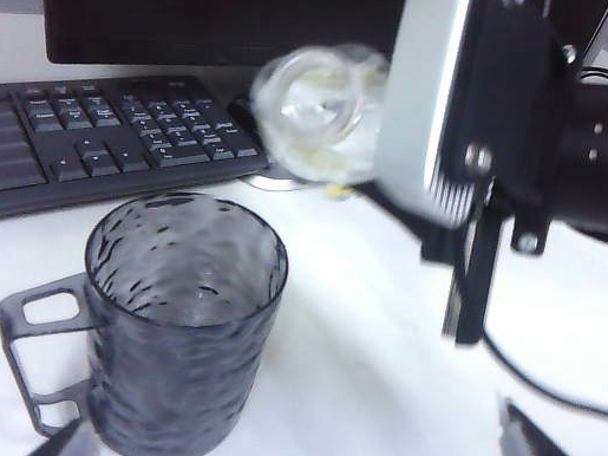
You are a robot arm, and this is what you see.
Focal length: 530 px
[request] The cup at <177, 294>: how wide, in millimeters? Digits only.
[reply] 77
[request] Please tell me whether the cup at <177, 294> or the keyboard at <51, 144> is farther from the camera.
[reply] keyboard
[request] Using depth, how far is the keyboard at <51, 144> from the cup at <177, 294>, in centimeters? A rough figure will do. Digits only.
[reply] 19
